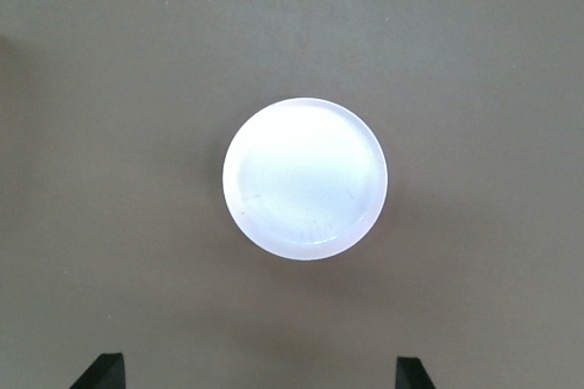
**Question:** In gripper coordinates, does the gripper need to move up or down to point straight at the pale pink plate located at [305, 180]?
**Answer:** up

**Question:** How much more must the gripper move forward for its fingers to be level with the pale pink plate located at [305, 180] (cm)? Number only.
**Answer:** 37.8

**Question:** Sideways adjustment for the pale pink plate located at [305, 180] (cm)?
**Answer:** 2.5 right

